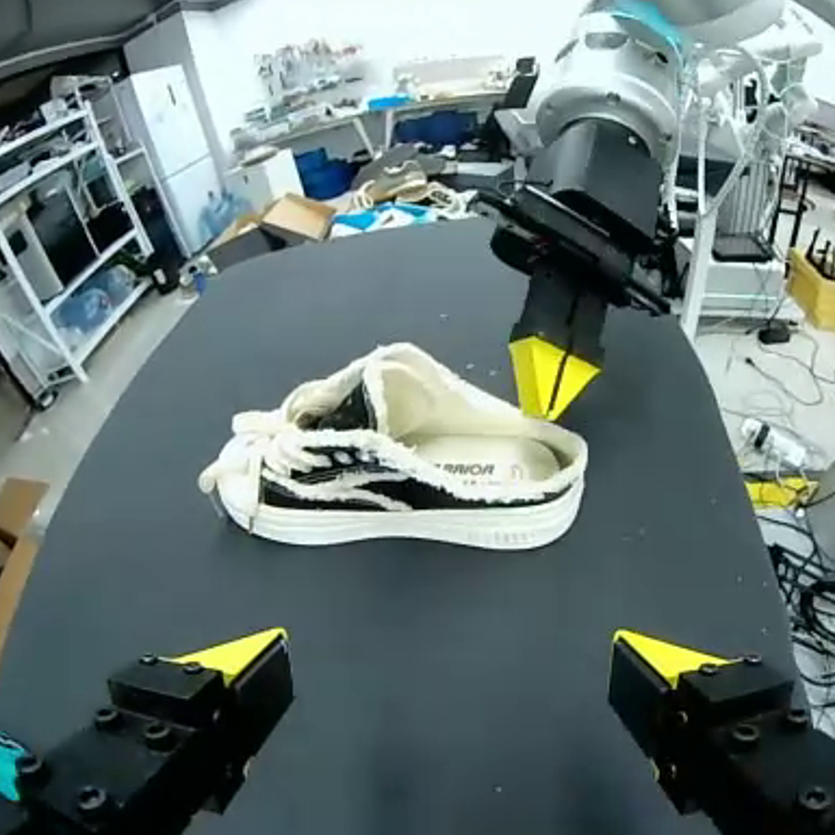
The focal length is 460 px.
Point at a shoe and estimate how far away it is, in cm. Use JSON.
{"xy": [384, 450], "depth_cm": 23.5}
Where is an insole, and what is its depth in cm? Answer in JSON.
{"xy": [499, 460], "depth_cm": 31.3}
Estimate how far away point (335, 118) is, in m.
3.19
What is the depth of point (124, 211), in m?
2.32
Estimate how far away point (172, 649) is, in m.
0.27
